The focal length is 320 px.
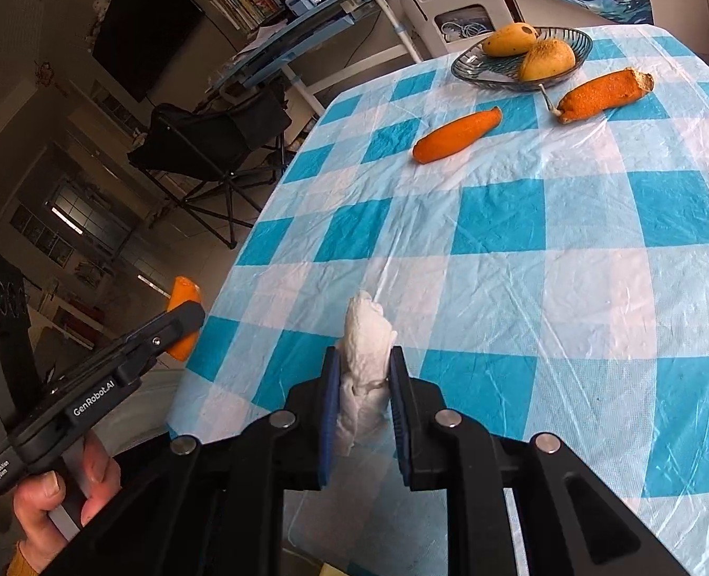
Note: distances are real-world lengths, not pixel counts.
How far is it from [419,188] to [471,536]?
8.29 inches

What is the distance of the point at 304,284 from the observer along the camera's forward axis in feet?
0.750

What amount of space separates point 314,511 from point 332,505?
0.012 meters

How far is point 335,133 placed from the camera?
34.8 cm

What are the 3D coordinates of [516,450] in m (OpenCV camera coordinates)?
(0.040, 0.040, 0.065)

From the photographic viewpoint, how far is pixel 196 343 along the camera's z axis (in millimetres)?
272

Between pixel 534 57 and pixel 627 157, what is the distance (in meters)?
0.126

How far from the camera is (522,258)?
0.144m

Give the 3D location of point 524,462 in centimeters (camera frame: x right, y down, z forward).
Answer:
(4.0, 4.2, 6.2)

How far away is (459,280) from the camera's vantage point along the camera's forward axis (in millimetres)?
160

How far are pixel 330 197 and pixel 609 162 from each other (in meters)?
0.220

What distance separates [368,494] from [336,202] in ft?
0.722

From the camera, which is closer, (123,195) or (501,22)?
(501,22)

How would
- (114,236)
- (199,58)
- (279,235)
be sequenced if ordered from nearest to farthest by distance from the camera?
1. (279,235)
2. (199,58)
3. (114,236)

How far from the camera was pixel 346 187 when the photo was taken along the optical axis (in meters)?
0.270

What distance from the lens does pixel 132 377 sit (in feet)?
0.386

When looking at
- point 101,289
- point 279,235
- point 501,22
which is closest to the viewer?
point 279,235

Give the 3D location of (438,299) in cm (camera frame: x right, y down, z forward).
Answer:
(4.3, 0.6, 16.1)

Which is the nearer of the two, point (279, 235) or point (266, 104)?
point (279, 235)

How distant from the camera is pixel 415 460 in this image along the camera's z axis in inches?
2.54

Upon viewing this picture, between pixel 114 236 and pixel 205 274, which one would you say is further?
pixel 114 236

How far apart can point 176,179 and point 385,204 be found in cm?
251.1

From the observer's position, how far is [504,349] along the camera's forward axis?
0.127 m
